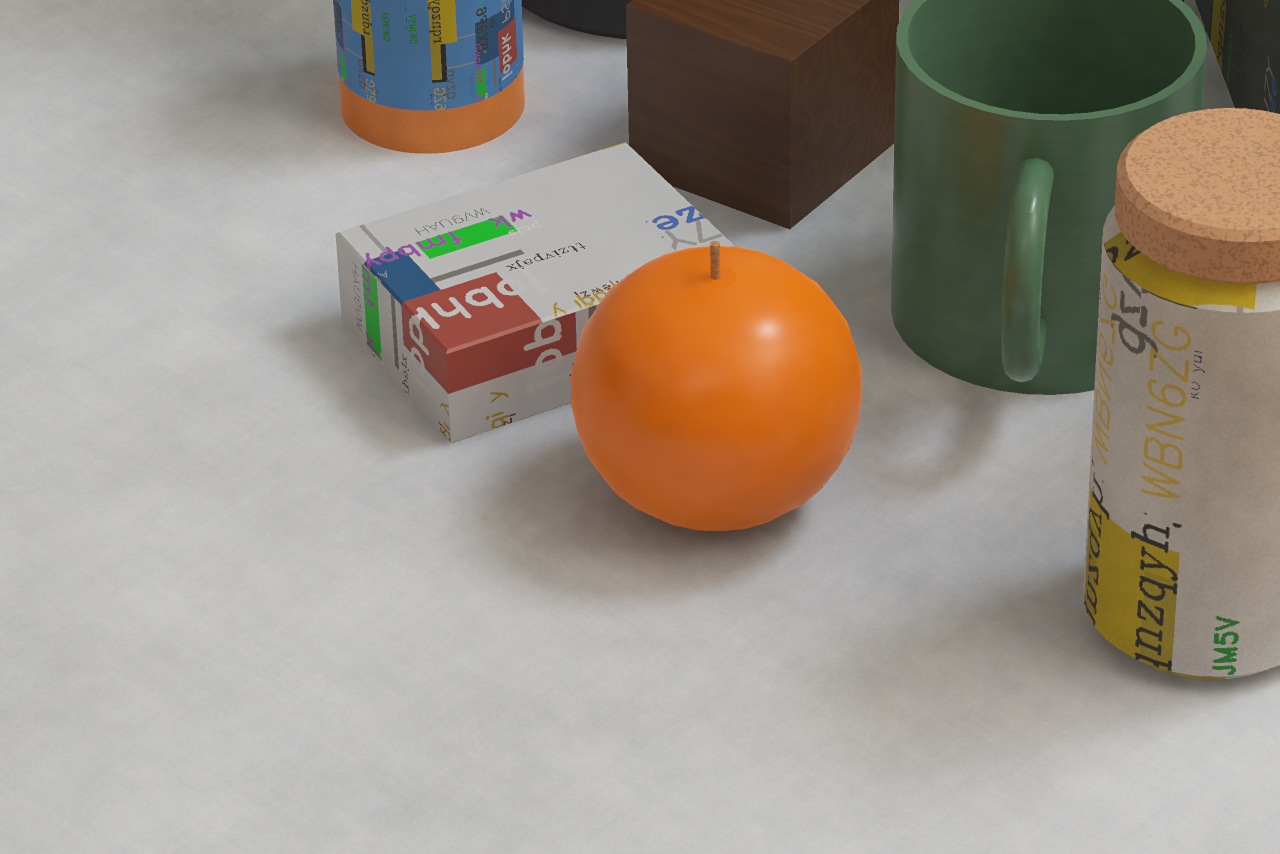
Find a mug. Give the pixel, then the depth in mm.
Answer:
(1021, 176), 1105 mm

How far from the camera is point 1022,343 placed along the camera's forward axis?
1.104m

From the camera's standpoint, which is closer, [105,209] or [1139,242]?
[1139,242]

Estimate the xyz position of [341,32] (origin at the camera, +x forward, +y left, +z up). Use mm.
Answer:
(1255, 88, 116)

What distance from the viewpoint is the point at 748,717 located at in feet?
3.445

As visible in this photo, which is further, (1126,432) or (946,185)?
(946,185)

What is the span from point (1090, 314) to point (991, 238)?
36 millimetres

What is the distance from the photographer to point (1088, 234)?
112.7 centimetres

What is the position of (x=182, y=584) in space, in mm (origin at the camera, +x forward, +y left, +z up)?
(1097, 118, -40)

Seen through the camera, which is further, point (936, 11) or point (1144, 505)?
point (936, 11)

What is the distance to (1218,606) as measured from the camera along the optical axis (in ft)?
3.403

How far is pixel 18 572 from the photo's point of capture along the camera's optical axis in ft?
3.616

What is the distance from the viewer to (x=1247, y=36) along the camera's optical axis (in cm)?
124.7

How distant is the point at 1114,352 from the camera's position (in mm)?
1015

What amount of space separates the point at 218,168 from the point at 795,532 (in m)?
0.244

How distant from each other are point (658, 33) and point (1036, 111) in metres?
0.110

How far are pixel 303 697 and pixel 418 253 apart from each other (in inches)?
6.16

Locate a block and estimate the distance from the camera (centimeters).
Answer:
(761, 97), 120.5 centimeters

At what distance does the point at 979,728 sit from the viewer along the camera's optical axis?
1045mm
